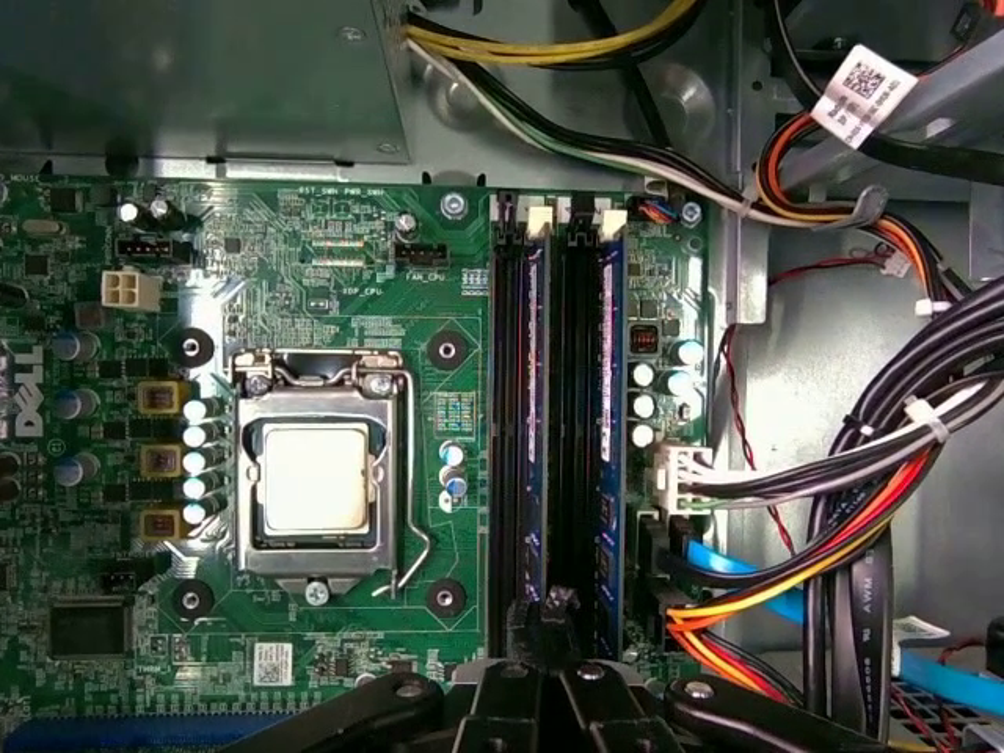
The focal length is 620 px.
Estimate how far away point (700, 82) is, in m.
0.202
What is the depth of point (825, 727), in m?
0.093
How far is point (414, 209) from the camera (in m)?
0.187
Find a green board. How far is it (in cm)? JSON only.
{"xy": [316, 253], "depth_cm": 18.5}
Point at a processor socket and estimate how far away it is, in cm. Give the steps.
Location: (316, 479)
Edges: (312, 424), (312, 534)
Apparent span = 534 - 424 = 110 px
Physical span ≈ 3.2 cm
Depth = focal length · physical span / apparent span = 620 · 3.2 / 110 = 18.0 cm
